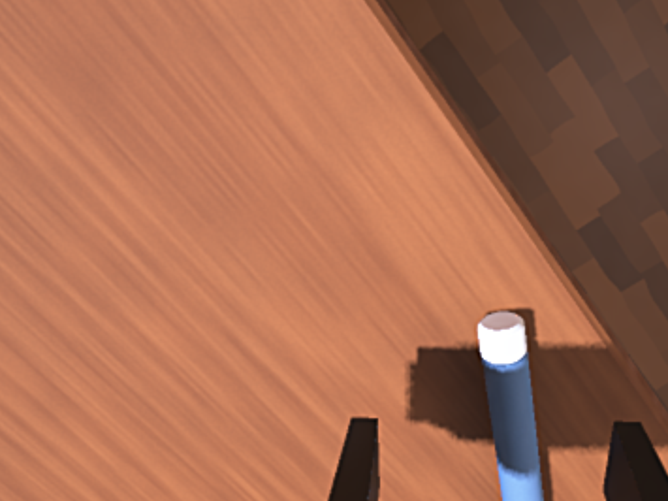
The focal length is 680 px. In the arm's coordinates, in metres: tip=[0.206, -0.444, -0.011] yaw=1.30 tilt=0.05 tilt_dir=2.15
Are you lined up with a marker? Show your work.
Marker: at (514, 432)
Spot straight below the gripper: (480, 377)
Offset right in the picture ≈ 0.009 m
Offset up in the picture ≈ -0.009 m
Picture right, in the arm's axes = (cos(yaw), sin(yaw)) = (cos(1.30), sin(1.30)) = (0.267, 0.964)
Picture up, in the arm's axes = (-sin(yaw), cos(yaw)) = (-0.964, 0.267)
Move = offset right * picture right + offset up * picture up = 0.009 * (0.267, 0.964) + (-0.009) * (-0.964, 0.267) = (0.011, 0.006) m
Target = tip + move = (0.206, -0.444) + (0.011, 0.006) = (0.217, -0.438) m
Length of the move = sqrt(0.011^2 + 0.006^2) = 0.013 m
Lined up (within 0.02 m)? 0.013 < 0.02, so yes
